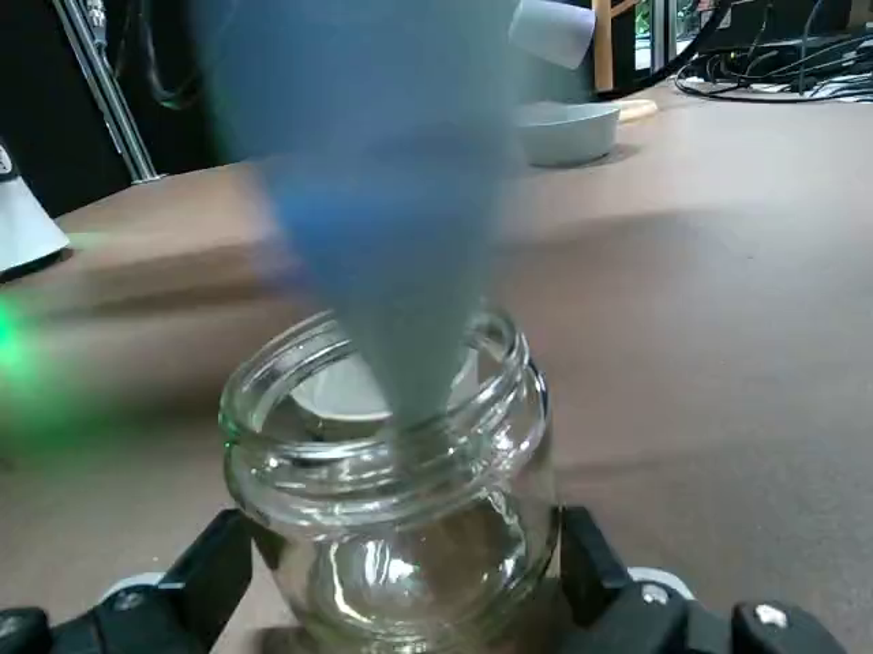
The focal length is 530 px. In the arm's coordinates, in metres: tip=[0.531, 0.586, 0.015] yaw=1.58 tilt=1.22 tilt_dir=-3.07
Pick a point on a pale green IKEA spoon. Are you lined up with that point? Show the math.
Pale green IKEA spoon: pixel (396, 286)
Going straight down, the gripper lands at: (409, 514)
Gap right in the image ~ 0.011 m, ignoring height (the point only appears left of the landing spot because of the viewpoint)
Gap up in the image ~ 0.002 m
Image right, in the arm's axes = (cos(yaw), sin(yaw)) = (cos(1.58), sin(1.58)) = (-0.009, 1.000)
Image up, in the arm's axes = (-sin(yaw), cos(yaw)) = (-1.000, -0.009)
Move = gap right * image right + gap up * image up = 0.011 * (-0.009, 1.000) + 0.002 * (-1.000, -0.009) = (-0.002, 0.011) m
New position = tip + move = (0.531, 0.586) + (-0.002, 0.011) = (0.529, 0.597) m
Distance to move = sqrt((-0.002)**2 + 0.011**2) = 0.011 m
Lined up (within 0.02 m)? 0.011 < 0.02, so yes
